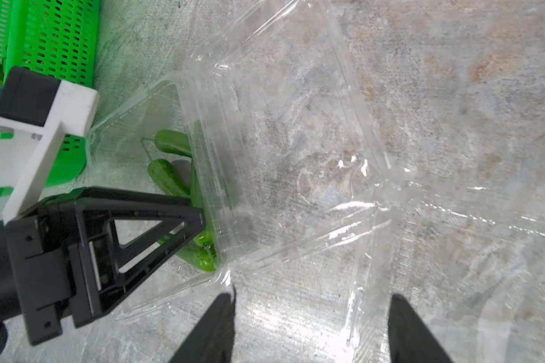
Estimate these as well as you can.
Q1. is the basket located at 56,6 more right than the gripper fingers
Write 1 for yes and 0 for no.
A1. 0

Q2. gripper to the box located at 136,119: go left or go right?
A2. left

Q3. which way in the cam pic up or down so the jaws face the basket located at 56,6
A3. up

Q4. Along the line the hand is pointing, how far ahead of the fingertips does the basket located at 56,6 lie?
A4. 0.300 m

Q5. Along the tool's pointing axis, how far past the tip is the box located at 136,119?
A5. 0.261 m

